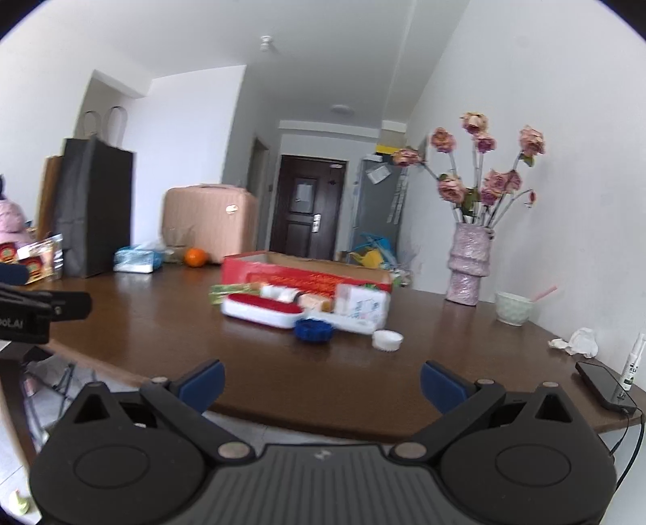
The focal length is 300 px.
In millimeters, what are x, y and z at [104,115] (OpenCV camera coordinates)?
(-2948, -2361, 2680)

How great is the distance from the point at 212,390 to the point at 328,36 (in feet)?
9.833

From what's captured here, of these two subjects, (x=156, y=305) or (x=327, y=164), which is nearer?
(x=156, y=305)

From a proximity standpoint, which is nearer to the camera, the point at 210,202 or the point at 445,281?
the point at 210,202

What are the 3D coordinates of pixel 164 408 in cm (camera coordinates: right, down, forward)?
(-4.2, 3.1, 6.7)

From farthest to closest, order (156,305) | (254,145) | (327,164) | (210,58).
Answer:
1. (327,164)
2. (254,145)
3. (210,58)
4. (156,305)

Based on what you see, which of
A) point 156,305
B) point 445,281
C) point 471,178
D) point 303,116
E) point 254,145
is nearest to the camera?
point 156,305

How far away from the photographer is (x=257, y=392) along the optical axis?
0.837 feet

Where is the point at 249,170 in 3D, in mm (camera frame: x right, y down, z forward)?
(-1080, -1738, 3976)

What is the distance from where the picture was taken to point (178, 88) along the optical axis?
8.819 feet

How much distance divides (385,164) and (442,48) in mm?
1605

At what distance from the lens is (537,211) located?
2.415ft

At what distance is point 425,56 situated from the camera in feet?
6.305

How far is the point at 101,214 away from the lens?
0.547 m

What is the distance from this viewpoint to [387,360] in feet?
1.201

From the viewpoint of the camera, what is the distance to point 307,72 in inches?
107.84

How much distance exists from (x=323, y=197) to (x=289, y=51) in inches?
112.96

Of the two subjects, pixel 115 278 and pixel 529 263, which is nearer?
pixel 115 278

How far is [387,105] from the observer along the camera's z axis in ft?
10.477

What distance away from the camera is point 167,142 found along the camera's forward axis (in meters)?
2.818

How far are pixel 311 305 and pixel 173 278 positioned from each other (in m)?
0.370

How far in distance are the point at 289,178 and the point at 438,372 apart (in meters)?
5.338

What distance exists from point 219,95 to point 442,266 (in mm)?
2953
